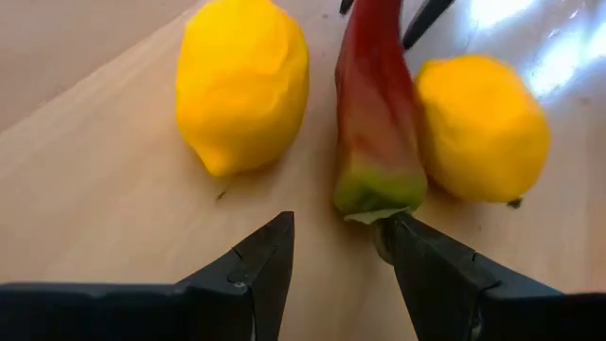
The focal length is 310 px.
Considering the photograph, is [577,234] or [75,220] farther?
[577,234]

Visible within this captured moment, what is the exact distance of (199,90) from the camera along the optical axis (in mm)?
94

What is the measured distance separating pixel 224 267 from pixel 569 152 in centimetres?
21.7

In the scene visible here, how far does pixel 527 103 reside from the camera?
117 millimetres

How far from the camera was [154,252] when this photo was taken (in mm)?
101

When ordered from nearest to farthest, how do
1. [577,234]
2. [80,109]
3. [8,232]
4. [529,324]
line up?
[529,324], [8,232], [80,109], [577,234]

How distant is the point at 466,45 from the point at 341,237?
16.9 cm

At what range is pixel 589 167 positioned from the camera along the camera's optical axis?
0.184 m

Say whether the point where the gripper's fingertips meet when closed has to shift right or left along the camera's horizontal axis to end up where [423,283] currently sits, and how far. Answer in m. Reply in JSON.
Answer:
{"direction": "right", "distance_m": 0.018}

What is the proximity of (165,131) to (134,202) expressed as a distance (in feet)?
0.100

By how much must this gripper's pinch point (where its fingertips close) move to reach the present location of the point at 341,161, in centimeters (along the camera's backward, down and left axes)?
(0.0, -2.3, -0.3)

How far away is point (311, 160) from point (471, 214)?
3.14 inches

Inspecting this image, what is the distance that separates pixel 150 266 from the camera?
9.9 cm

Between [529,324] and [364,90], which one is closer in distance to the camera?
[529,324]

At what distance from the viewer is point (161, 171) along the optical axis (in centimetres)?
11.3

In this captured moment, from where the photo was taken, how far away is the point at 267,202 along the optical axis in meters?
0.119

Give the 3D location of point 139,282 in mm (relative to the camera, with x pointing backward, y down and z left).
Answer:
(-96, 34, 53)

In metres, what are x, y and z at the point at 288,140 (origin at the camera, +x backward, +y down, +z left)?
(-0.109, -0.012, 0.006)

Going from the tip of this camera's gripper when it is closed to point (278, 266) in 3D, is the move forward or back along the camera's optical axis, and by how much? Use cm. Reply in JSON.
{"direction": "back", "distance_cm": 2.9}

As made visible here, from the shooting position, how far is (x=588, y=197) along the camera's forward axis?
0.562ft

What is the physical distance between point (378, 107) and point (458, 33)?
145 mm

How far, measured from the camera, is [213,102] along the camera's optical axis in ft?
0.306

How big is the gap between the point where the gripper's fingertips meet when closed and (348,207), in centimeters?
0.9

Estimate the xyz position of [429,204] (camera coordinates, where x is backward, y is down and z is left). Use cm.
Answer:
(-14.0, 1.4, -5.6)

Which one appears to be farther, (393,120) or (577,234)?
(577,234)

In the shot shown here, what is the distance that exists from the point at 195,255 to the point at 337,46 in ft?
0.427

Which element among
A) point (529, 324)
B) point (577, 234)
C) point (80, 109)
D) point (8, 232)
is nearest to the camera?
point (529, 324)
